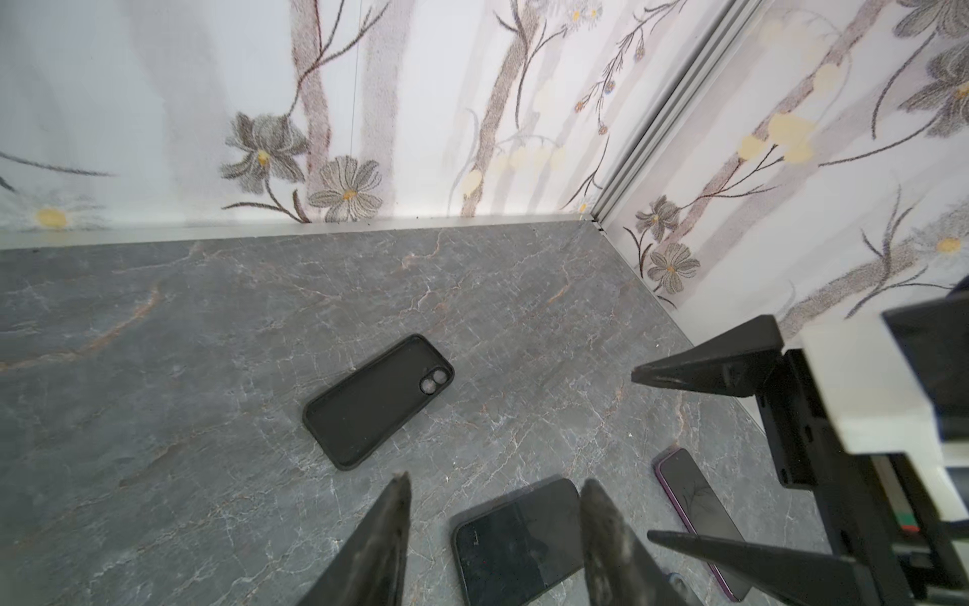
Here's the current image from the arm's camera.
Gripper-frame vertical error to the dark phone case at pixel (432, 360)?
down by 16 cm
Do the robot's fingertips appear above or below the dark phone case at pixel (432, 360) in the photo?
below
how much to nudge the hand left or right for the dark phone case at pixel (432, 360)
left by 7 cm
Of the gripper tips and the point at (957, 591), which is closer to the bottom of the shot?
the point at (957, 591)
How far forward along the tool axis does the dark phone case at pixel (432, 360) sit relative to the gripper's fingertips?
27 cm
